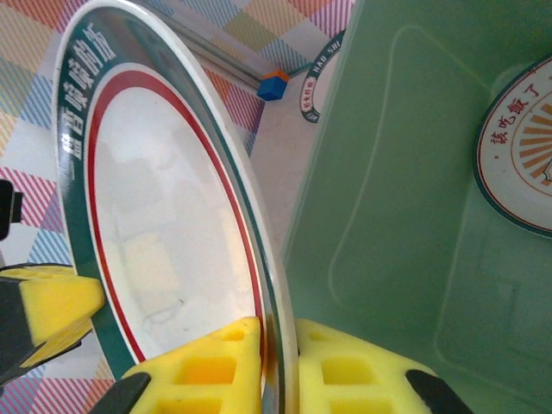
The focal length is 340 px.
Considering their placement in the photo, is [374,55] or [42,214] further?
[42,214]

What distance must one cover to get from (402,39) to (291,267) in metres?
0.22

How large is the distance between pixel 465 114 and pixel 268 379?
1.143 feet

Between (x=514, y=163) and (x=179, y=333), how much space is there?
323mm

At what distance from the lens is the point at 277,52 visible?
0.71 m

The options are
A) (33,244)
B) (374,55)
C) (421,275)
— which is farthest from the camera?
(33,244)

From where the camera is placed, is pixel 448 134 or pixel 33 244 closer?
pixel 448 134

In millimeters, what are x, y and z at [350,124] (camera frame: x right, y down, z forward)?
(62, -66, 266)

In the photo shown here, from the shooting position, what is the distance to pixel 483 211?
1.071 ft

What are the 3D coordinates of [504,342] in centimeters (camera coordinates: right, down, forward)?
(19.5, 11.3, 28.2)

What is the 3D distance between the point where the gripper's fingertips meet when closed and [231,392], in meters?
0.04

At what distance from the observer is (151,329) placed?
0.583 feet

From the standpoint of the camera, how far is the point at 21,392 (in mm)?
596

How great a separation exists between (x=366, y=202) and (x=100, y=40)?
217mm

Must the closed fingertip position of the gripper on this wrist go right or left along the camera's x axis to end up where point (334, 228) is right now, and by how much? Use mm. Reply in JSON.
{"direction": "right", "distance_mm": 47}

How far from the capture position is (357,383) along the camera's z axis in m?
0.07

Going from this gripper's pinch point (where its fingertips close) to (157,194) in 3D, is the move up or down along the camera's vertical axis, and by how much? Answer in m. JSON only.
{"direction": "up", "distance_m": 0.041}

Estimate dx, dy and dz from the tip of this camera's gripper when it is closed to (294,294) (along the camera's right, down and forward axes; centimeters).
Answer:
(1.5, 2.7, 15.3)

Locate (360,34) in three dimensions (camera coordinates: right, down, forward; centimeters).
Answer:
(7.0, -13.7, 26.7)

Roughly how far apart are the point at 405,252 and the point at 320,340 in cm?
25.2

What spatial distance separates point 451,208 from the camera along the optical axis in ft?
1.09

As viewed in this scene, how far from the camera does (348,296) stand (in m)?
0.27

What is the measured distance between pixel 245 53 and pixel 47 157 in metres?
0.45

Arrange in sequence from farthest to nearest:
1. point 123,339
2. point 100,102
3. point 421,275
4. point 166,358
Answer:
point 421,275
point 123,339
point 100,102
point 166,358

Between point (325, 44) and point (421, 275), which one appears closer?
point (421, 275)

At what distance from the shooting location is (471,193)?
1.115 feet

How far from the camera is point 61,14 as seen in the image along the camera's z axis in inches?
24.16
